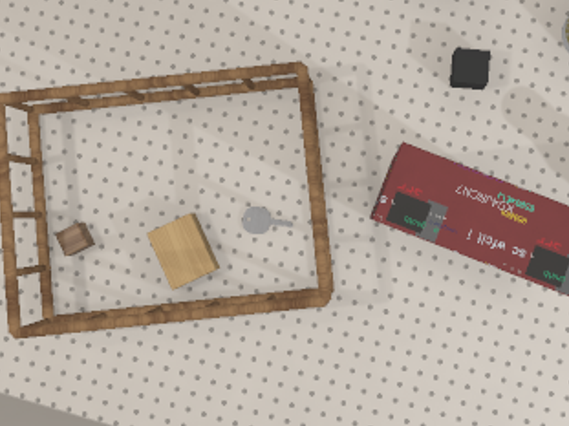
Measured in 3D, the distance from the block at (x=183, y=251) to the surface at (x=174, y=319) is 3.1 inches.
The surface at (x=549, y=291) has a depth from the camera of 28.4 inches.
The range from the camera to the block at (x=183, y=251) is 28.7 inches.
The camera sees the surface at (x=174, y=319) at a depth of 26.3 inches.
